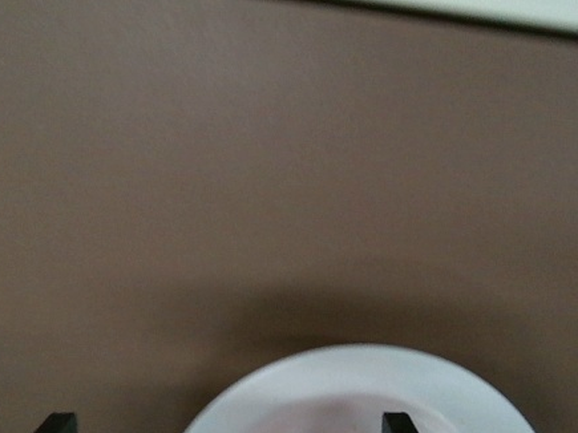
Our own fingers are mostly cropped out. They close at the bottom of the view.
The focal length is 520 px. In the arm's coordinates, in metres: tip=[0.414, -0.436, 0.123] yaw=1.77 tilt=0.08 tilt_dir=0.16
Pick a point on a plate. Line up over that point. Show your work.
Plate: at (304, 415)
Going straight down, the gripper lands at: (245, 300)
Error right in the image ≈ 0.032 m
Error up in the image ≈ -0.063 m
Image right, in the arm's axes = (cos(yaw), sin(yaw)) = (cos(1.77), sin(1.77)) = (-0.198, 0.980)
Image up, in the arm's axes = (-sin(yaw), cos(yaw)) = (-0.980, -0.198)
Move = error right · image right + error up · image up = 0.032 · (-0.198, 0.980) + (-0.063) · (-0.980, -0.198) = (0.055, 0.044) m
Target = tip + move = (0.414, -0.436) + (0.055, 0.044) = (0.469, -0.392) m
Length of the move = √(0.055² + 0.044²) = 0.070 m
Lined up to begin with (within 0.02 m)? 0.070 ≥ 0.02, so no
